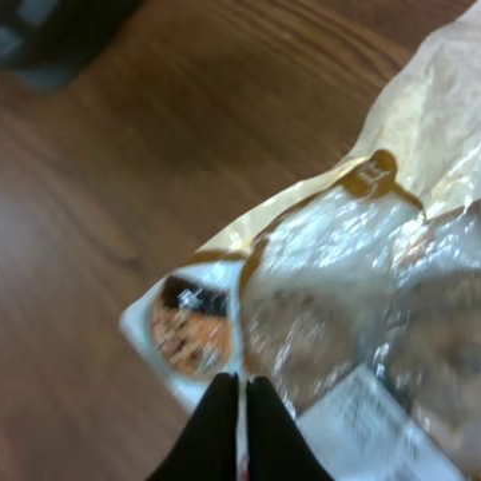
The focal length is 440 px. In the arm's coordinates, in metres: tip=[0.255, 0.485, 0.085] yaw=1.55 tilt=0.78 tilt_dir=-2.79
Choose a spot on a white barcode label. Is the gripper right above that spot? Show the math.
White barcode label: at (358, 414)
Where the gripper would land: (305, 387)
Error right in the picture ≈ 0.017 m
Error up in the picture ≈ -0.008 m
Picture right, in the arm's axes = (cos(yaw), sin(yaw)) = (cos(1.55), sin(1.55)) = (0.021, 1.000)
Picture up, in the arm's axes = (-sin(yaw), cos(yaw)) = (-1.000, 0.021)
Move = error right × picture right + error up × picture up = 0.017 × (0.021, 1.000) + (-0.008) × (-1.000, 0.021) = (0.008, 0.017) m
New position = tip + move = (0.255, 0.485) + (0.008, 0.017) = (0.263, 0.502) m
Length of the move = √(0.008² + 0.017²) = 0.019 m
Lined up (within 0.02 m)? 0.019 < 0.02, so yes
